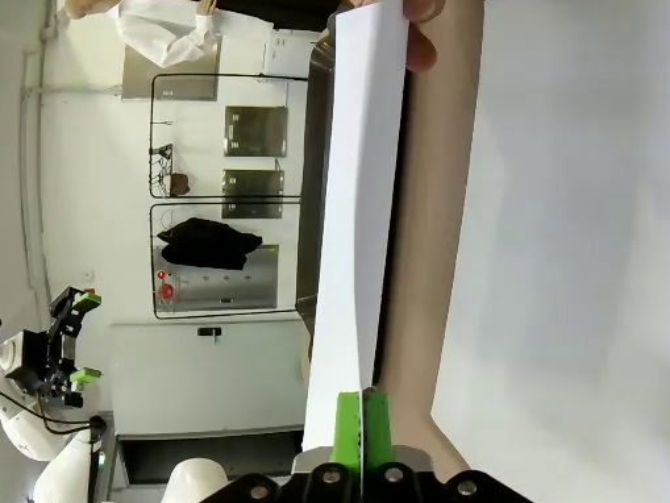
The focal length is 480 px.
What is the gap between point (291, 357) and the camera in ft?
14.586

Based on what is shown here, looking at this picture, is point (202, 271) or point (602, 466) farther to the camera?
point (202, 271)

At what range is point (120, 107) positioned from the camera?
342.0cm

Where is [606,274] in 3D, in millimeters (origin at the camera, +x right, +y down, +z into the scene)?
(117, 9, 184)

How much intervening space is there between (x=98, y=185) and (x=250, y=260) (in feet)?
4.771

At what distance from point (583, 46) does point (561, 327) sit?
13.6cm

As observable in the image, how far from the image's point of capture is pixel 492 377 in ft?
0.884

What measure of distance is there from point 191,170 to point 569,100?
3756mm

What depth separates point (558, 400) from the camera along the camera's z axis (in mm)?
211

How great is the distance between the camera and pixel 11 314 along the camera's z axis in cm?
308.4

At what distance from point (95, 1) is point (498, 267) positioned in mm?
2092

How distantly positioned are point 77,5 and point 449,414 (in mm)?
2128

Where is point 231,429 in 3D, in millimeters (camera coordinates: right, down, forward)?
(-1081, 1812, 4570)

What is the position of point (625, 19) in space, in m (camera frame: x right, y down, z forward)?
(0.122, -0.101, 0.160)

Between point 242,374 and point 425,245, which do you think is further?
point 242,374

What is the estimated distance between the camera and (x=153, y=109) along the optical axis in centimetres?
347.0

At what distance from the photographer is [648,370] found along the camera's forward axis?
158 mm

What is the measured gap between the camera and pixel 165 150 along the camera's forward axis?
11.803 feet

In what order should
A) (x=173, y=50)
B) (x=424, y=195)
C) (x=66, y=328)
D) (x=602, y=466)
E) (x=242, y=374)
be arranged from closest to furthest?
1. (x=602, y=466)
2. (x=424, y=195)
3. (x=66, y=328)
4. (x=173, y=50)
5. (x=242, y=374)

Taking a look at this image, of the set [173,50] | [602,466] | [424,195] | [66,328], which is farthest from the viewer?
[173,50]

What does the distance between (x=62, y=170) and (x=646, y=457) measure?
4155mm

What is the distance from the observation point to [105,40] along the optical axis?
3246mm

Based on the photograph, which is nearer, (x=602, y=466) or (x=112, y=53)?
(x=602, y=466)
